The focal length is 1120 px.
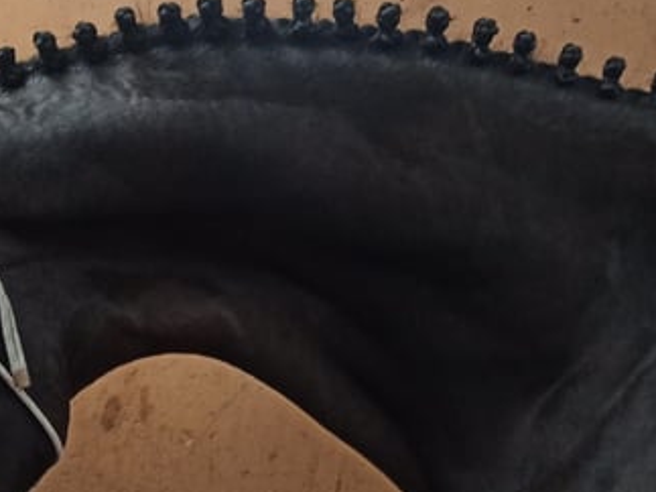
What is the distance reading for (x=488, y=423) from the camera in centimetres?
108

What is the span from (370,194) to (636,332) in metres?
0.28

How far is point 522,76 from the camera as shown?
1.15 metres

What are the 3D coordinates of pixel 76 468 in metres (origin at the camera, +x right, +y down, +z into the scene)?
(-0.45, 0.40, 1.96)

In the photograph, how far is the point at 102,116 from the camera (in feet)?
3.58

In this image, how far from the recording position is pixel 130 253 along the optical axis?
1115 millimetres

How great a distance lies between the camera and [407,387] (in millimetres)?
1122

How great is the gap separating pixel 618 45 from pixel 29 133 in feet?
4.30

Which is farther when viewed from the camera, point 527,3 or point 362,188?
point 527,3

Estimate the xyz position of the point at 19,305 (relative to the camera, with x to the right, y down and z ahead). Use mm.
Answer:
(-300, 58, 1061)

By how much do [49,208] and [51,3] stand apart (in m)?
1.07

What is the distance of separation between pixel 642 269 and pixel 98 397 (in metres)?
1.16

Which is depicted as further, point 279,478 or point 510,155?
point 279,478

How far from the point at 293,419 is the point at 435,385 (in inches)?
35.9

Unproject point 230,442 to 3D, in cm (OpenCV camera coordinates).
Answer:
(-17, 35, 198)

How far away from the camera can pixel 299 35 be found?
1148mm

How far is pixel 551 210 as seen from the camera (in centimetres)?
109

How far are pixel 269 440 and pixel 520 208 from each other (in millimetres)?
1012

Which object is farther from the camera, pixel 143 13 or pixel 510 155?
pixel 143 13

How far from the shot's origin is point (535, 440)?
3.45 ft

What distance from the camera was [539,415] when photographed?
1059mm
